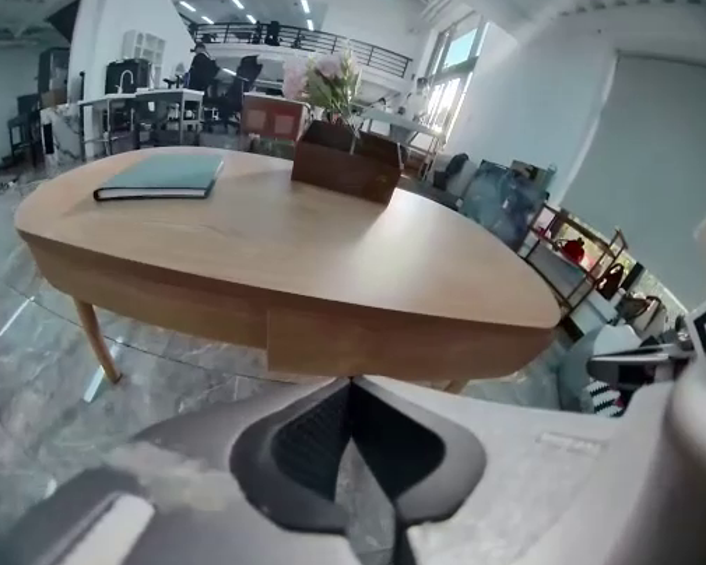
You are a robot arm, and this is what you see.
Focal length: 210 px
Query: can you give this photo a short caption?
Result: a robot gripper faces a curved wooden table in a bright, open workspace.
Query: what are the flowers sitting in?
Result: a dark brown wooden box
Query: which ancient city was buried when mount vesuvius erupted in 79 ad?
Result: pompeii
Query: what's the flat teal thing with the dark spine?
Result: a book
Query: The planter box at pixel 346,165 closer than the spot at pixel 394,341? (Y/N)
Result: N.
